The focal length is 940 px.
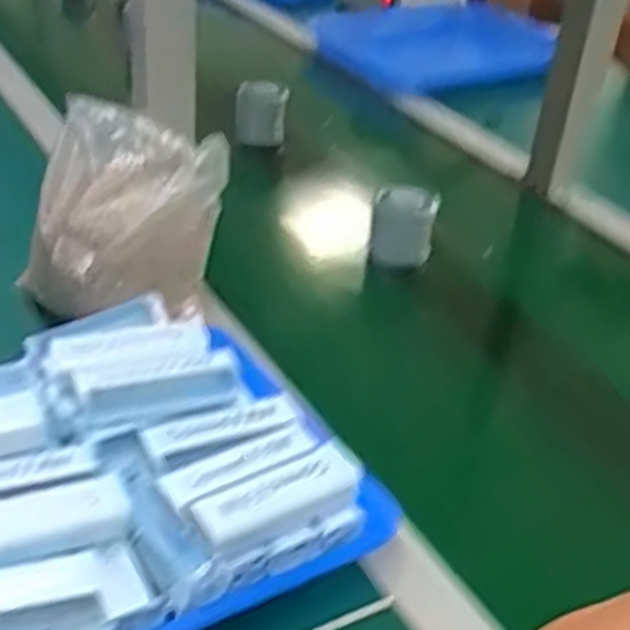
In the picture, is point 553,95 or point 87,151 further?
point 553,95

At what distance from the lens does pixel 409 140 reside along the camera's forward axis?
1.75m

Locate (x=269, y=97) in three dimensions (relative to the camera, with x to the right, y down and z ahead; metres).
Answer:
(-0.052, -0.245, 1.059)

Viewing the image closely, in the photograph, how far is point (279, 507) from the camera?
53.4 centimetres

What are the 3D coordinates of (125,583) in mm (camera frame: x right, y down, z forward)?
(-109, 154, 532)

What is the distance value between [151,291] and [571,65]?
1.693 ft

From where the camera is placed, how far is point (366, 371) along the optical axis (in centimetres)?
133.2

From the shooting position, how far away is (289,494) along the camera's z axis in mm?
539

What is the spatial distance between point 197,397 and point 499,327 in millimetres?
583

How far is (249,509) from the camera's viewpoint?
52.3cm

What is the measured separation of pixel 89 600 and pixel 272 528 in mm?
110

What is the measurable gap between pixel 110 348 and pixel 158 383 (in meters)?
0.05

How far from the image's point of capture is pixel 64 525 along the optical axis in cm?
50.8

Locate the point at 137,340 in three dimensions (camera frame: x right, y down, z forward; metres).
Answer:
(-0.118, 0.017, 0.614)

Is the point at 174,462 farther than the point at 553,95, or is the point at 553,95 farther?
the point at 553,95

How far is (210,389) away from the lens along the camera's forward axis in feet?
1.94

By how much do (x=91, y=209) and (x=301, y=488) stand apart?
289mm

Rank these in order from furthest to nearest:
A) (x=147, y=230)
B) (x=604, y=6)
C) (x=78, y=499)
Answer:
(x=604, y=6)
(x=147, y=230)
(x=78, y=499)

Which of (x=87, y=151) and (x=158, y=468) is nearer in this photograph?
(x=158, y=468)

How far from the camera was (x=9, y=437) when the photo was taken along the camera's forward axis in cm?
53.8

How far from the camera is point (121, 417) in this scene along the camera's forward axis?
57.5 cm

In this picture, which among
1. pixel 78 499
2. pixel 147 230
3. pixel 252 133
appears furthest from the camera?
pixel 252 133

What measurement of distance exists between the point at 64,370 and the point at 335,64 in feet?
2.94
